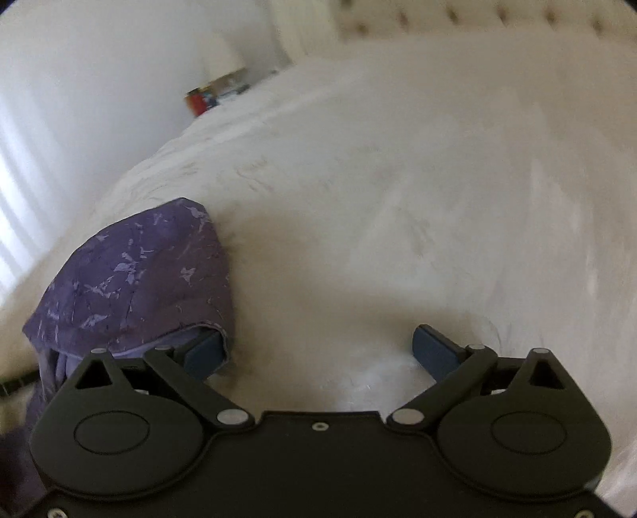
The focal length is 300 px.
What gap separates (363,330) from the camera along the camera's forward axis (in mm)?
135

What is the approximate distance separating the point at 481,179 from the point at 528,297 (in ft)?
0.341

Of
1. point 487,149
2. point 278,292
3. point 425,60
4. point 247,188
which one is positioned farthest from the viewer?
point 425,60

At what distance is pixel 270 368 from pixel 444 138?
236 mm

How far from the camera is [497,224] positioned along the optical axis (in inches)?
5.99

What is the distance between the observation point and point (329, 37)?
81.2 cm

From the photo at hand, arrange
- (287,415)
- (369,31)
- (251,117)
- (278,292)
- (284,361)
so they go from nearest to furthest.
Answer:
(287,415) → (284,361) → (278,292) → (251,117) → (369,31)

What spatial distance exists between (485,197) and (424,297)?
0.090 m

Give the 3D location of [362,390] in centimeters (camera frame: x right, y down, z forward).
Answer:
(1.7, 5.2, 11.5)

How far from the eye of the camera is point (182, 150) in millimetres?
520

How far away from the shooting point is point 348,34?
30.22 inches

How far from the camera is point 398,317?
13.4cm

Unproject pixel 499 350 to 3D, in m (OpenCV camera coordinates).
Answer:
(0.075, 0.036, 0.106)

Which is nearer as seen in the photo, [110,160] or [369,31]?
[369,31]

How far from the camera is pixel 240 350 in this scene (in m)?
0.148

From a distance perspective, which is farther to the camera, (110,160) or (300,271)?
(110,160)

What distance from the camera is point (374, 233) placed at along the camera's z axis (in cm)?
17.8

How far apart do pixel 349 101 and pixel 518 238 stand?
34.4 centimetres

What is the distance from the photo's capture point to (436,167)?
20.8cm

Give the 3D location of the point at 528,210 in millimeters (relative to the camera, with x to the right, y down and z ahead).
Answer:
(128, -34, 151)

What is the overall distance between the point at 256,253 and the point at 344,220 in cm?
6.2

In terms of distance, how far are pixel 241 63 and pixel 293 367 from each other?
134.4 centimetres

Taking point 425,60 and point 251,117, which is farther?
point 251,117
